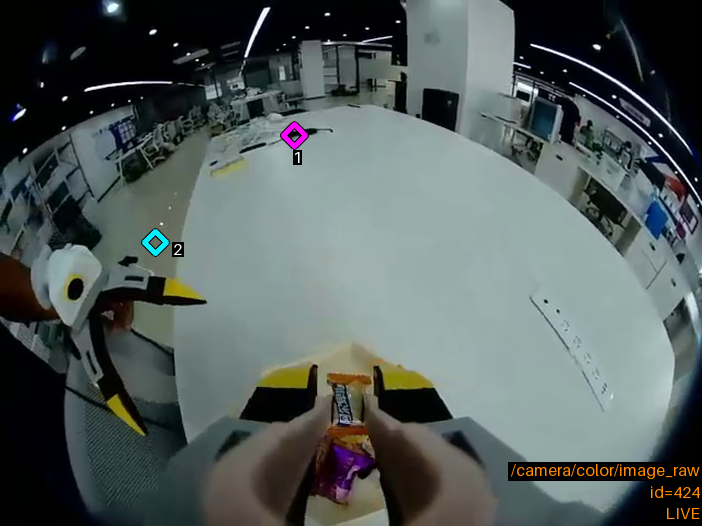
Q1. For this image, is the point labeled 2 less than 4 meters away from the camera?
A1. yes

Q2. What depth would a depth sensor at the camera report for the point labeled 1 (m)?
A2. It's 0.89 meters away.

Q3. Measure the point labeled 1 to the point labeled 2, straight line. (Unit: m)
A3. That's roughly 2.03 meters.

